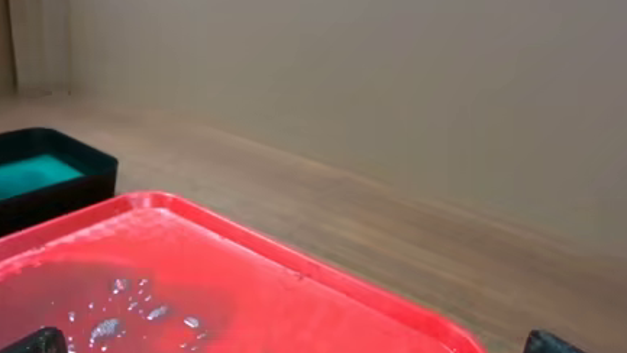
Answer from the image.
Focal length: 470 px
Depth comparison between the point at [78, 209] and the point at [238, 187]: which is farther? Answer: the point at [238, 187]
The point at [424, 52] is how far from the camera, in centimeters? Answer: ~60.1 centimetres
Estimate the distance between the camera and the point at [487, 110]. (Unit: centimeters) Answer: ~58.3 centimetres
